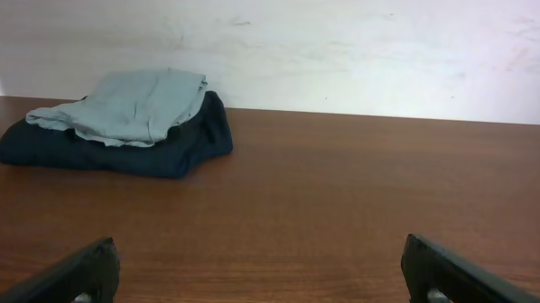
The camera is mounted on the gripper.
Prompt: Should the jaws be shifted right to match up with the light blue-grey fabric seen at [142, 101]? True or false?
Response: false

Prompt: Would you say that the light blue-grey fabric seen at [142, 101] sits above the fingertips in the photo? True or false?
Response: true

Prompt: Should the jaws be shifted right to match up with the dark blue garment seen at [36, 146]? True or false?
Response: false

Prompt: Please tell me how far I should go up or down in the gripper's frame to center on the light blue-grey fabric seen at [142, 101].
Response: down by 2.3 inches

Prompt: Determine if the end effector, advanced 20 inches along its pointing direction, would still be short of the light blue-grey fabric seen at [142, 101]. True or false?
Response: false

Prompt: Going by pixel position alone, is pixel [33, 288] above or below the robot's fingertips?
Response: below

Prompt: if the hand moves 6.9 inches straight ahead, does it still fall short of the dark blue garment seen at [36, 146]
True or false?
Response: true

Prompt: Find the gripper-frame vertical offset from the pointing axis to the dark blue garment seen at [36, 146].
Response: down by 4.0 inches

